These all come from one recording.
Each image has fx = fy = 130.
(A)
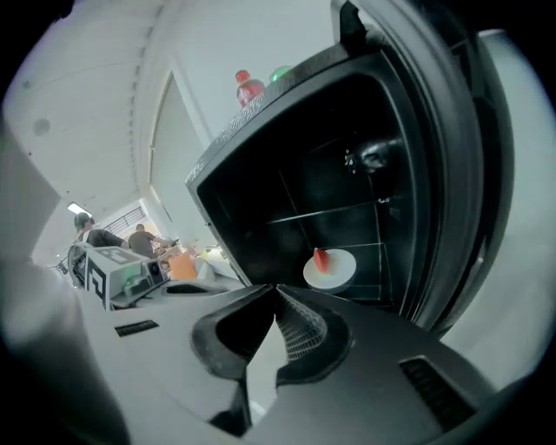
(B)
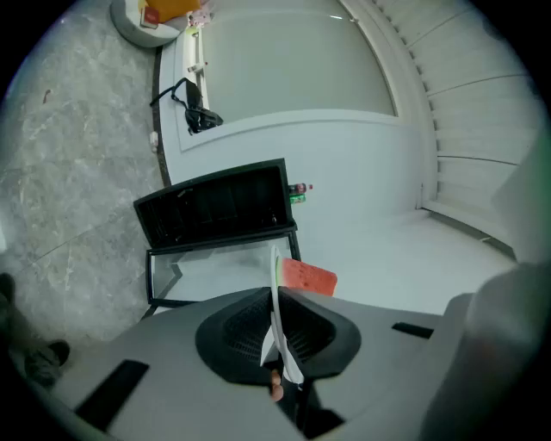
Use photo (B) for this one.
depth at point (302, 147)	3 ft
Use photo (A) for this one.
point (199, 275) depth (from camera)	5 ft
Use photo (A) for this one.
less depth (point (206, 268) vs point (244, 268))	point (244, 268)
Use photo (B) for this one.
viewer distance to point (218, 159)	3 ft
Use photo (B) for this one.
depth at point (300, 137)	3 ft
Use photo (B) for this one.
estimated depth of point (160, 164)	3 ft
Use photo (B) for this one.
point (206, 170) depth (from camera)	3 ft
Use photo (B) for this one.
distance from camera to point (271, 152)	3 ft
